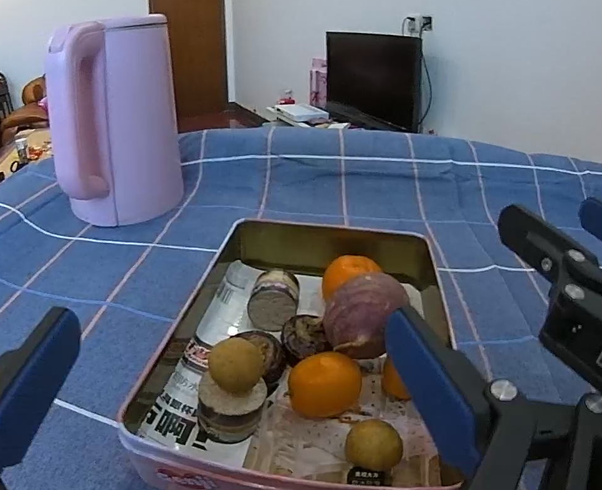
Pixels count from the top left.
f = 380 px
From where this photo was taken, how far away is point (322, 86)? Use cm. Estimated at 223.5 centimeters.
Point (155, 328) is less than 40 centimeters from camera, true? yes
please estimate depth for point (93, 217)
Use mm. 354 millimeters from the camera.
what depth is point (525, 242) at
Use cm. About 13.7 centimeters.
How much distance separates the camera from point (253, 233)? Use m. Its depth is about 0.296 meters.
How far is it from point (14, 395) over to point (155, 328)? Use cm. That's roughly 18.5 centimeters.
